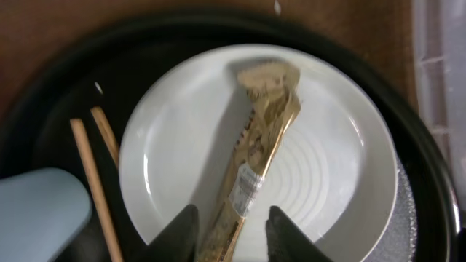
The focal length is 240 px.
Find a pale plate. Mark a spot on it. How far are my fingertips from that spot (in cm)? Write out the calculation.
Where the fingertips would meet: pixel (230, 217), depth ≈ 9.5 cm
Pale plate: pixel (330, 183), depth ≈ 17.4 cm
Forward = object depth - fingertip depth = 17.4 - 9.5 = 7.9 cm
Right of the fingertips ≈ 7.4 cm
Down from the fingertips ≈ 0.4 cm
Total distance = √(forward² + right² + down²) = √(7.9² + 7.4² + 0.4²) = 10.8 cm
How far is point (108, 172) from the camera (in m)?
0.199
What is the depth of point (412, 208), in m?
0.172
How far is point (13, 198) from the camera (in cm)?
15.2
